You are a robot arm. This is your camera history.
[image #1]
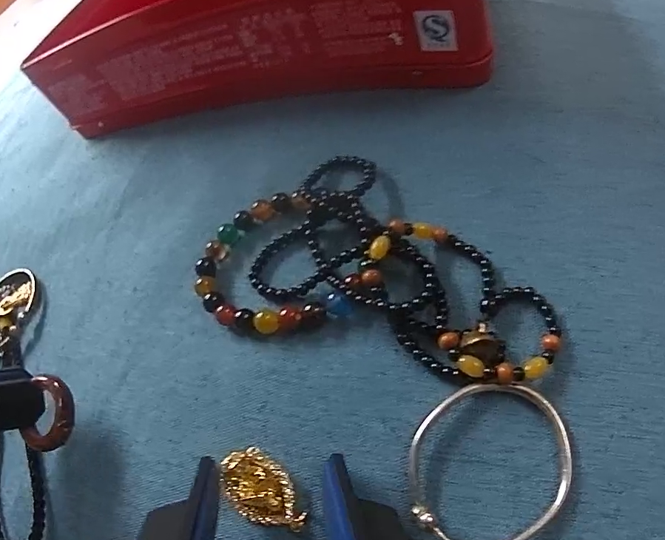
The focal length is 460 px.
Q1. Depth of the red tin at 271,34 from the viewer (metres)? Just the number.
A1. 0.180

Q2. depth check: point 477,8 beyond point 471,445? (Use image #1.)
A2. Yes.

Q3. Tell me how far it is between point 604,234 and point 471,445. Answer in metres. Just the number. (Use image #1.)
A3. 0.085

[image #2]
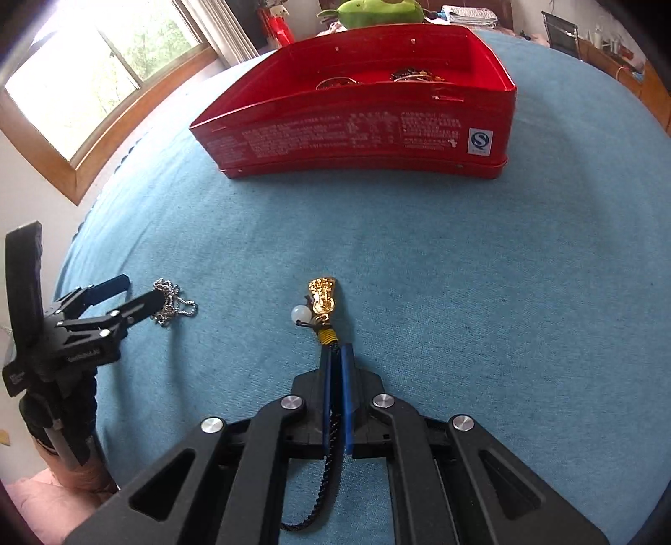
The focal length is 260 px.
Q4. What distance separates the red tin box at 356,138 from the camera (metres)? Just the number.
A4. 0.149

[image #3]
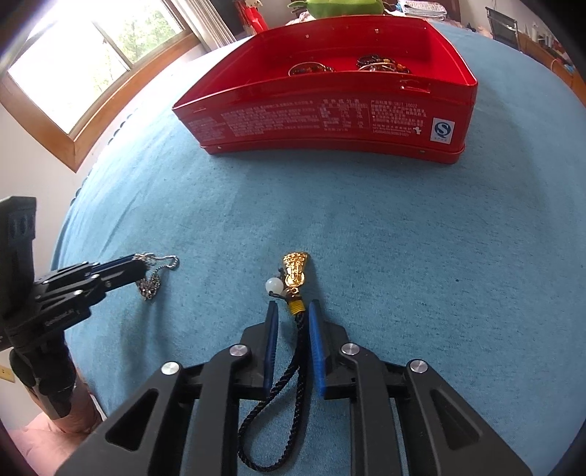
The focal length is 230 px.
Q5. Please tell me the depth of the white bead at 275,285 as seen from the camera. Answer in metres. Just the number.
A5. 0.129

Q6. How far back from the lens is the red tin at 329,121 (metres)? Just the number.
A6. 0.137

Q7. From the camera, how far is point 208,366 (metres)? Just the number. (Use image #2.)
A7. 0.148

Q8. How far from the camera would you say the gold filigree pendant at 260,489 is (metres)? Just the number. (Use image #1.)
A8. 0.118

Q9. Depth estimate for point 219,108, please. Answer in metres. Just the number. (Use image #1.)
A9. 0.225

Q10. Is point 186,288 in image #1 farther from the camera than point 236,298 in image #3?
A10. Yes.

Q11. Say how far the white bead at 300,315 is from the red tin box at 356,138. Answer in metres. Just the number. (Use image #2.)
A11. 0.117

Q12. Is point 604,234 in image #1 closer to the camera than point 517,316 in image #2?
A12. No.

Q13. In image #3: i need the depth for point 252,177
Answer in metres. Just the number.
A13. 0.180

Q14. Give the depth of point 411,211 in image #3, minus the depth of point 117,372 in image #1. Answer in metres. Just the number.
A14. -0.029

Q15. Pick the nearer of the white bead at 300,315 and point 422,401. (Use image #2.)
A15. point 422,401

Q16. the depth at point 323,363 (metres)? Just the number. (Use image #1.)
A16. 0.139

